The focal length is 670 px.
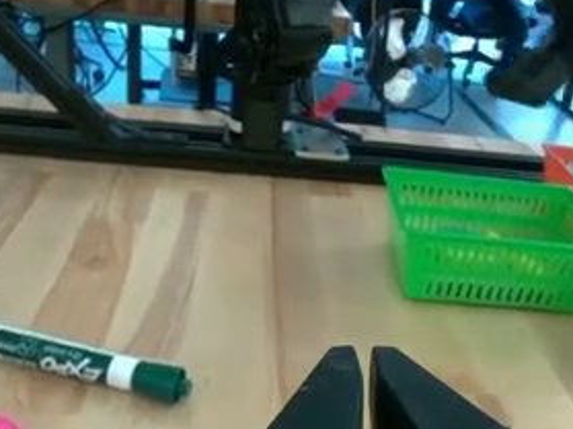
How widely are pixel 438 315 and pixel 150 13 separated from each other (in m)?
1.26

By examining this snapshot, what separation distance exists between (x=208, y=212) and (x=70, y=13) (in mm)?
1165

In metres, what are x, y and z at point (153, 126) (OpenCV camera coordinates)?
(-0.126, -0.083, 0.649)

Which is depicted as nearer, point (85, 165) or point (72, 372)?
point (72, 372)

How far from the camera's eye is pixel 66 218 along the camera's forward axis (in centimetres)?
50.5

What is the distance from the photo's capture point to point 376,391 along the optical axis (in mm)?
91

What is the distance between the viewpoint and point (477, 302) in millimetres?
448

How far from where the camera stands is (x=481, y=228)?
519mm

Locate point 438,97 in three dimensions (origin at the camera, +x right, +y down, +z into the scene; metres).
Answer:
(0.855, -0.652, 3.789)

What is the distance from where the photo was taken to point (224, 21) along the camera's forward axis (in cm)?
151.4

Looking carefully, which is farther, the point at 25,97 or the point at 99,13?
the point at 99,13

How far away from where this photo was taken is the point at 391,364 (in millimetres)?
95

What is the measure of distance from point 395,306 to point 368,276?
0.04 meters

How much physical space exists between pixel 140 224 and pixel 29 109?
0.741 feet

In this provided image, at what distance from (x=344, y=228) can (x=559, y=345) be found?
19.1cm

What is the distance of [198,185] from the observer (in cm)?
58.4

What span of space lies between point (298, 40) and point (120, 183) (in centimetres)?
19.2

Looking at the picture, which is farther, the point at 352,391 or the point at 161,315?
the point at 161,315

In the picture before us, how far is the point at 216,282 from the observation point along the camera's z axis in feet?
1.45

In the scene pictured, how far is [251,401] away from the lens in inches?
13.32

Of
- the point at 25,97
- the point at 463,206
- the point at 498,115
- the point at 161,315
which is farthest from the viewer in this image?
the point at 498,115

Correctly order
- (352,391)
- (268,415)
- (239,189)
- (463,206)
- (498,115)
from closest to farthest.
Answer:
(352,391) → (268,415) → (463,206) → (239,189) → (498,115)

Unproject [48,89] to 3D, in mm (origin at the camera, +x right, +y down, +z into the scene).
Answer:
(-201, -105, 583)
